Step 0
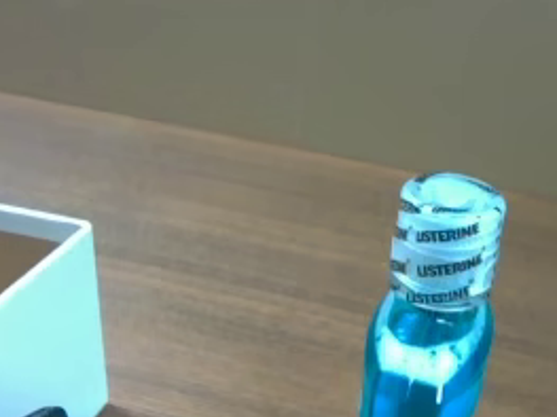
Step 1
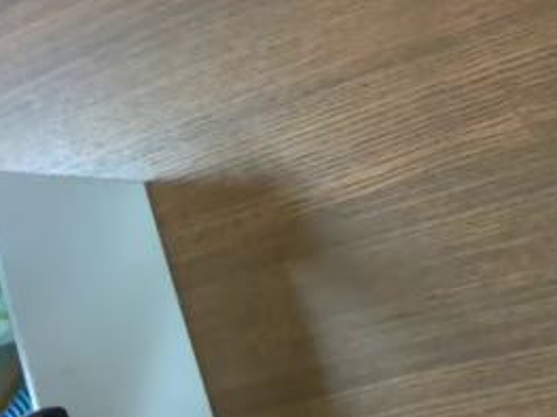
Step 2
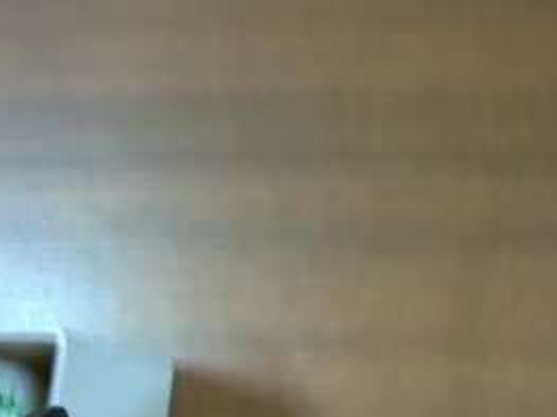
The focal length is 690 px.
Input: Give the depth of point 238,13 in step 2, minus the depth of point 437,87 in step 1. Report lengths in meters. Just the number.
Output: 0.145
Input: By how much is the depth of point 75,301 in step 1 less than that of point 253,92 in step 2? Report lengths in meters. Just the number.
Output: 0.137
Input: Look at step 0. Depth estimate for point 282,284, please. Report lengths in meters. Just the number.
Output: 0.463
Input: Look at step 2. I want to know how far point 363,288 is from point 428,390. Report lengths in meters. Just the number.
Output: 0.063
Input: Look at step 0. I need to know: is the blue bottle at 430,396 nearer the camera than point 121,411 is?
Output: yes
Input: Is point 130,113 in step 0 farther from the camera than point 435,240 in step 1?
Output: yes
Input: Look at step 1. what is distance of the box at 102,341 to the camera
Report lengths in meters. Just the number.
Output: 0.290
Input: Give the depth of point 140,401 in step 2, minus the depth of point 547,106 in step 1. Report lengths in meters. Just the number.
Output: 0.063
